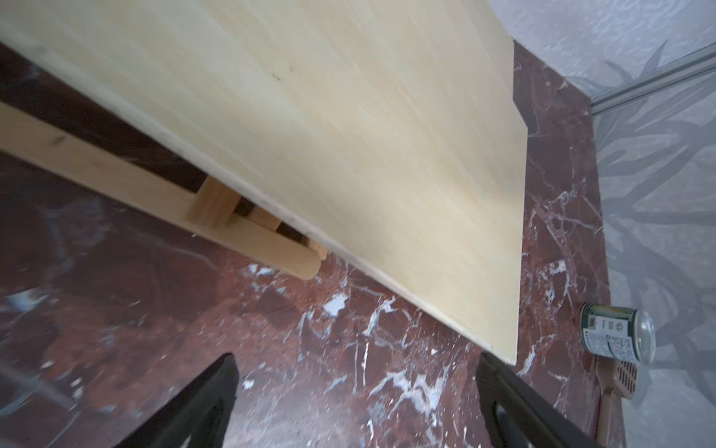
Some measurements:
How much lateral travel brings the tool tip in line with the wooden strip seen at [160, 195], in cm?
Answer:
left: 10.6 cm
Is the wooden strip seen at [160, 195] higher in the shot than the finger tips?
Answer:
yes
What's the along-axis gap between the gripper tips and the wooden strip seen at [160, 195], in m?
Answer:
~0.065 m
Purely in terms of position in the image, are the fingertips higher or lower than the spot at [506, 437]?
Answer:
higher
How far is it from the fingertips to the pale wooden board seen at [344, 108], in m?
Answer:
~0.125 m
